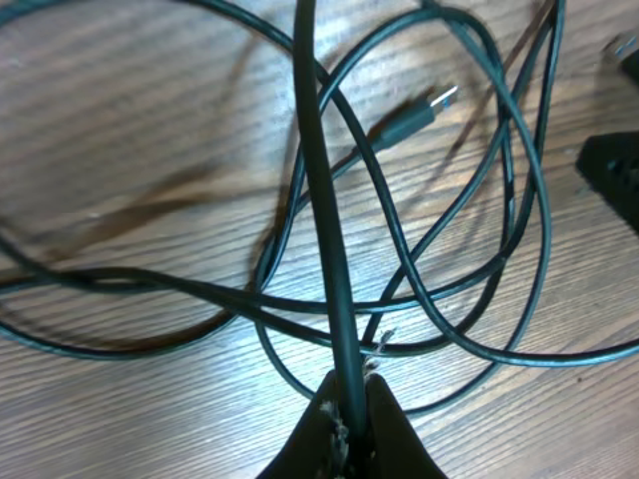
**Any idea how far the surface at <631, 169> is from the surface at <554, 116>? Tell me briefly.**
approx 5.9cm

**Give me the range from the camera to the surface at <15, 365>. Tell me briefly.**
Roughly 20.0cm from the viewpoint.

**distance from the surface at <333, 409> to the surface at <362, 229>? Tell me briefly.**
About 13.9cm, straight-line.

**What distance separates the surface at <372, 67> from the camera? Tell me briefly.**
Roughly 18.1cm.

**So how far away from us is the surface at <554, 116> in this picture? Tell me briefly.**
20.4cm, roughly.

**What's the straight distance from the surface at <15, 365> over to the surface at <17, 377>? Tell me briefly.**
About 0.6cm, straight-line.

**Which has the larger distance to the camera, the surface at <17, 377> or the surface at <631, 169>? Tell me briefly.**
The surface at <17, 377>.

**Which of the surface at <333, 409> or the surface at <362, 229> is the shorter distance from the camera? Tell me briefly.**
The surface at <333, 409> is the nearer one.

